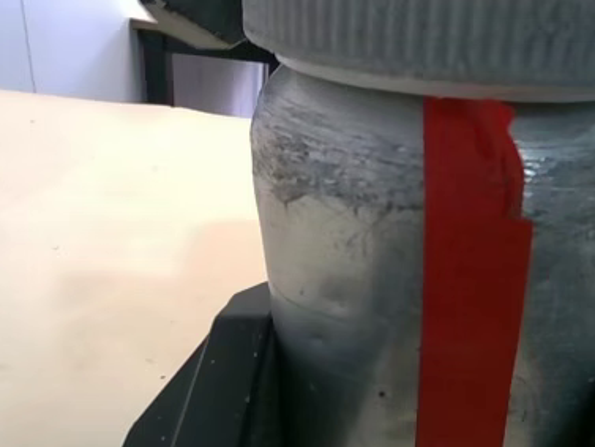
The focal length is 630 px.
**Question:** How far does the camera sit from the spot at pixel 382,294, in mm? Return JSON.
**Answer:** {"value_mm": 61}

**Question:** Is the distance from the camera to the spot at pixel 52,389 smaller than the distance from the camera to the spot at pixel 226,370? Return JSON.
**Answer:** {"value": false}

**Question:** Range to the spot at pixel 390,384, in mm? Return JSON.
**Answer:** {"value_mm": 63}

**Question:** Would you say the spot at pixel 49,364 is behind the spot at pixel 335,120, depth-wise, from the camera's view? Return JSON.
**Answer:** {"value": true}

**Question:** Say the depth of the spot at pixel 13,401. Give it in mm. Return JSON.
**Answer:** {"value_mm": 247}

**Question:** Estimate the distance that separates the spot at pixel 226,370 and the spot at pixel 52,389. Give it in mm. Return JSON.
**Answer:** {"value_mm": 211}

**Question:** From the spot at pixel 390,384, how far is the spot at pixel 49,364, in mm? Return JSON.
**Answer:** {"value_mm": 240}

